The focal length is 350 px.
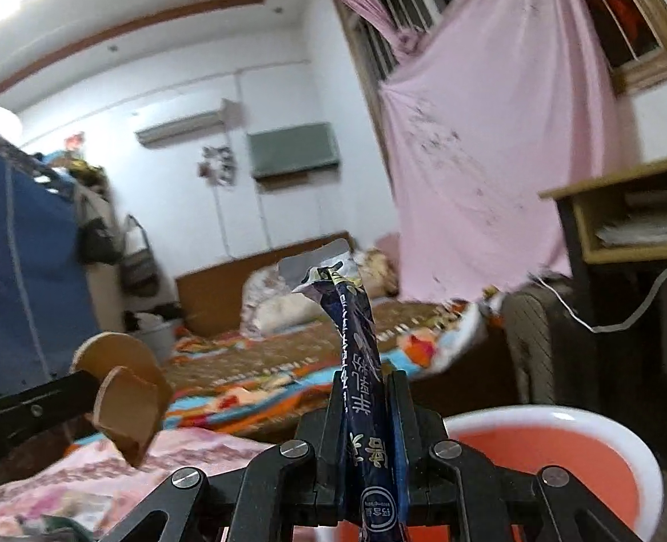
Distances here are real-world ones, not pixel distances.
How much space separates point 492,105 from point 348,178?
1.674m

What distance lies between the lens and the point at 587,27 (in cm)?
57.3

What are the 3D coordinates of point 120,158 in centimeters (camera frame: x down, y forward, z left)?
(-95.3, 245.0, 178.9)

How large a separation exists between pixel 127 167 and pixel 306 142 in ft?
4.980

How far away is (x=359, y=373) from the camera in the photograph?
0.340ft

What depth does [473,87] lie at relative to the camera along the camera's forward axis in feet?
3.694

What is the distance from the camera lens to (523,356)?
28.34 inches

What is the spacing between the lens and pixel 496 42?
92.6 cm

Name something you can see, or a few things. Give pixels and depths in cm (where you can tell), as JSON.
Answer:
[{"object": "orange basin", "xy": [585, 474]}, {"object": "dark blue snack wrapper", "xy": [361, 366], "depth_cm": 10.6}]

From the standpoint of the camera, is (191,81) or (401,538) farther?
(191,81)

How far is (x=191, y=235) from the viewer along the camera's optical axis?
101.03 inches

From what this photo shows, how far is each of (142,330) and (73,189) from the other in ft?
3.332

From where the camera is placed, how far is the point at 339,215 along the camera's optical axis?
2821 millimetres

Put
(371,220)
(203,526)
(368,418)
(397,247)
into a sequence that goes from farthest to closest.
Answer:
(371,220)
(397,247)
(368,418)
(203,526)

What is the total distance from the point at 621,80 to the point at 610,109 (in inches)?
3.95

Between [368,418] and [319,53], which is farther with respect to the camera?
[319,53]

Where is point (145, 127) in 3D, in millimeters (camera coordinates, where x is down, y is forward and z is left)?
(-1164, 2375, 1527)

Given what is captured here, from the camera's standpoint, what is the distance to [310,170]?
2.794m
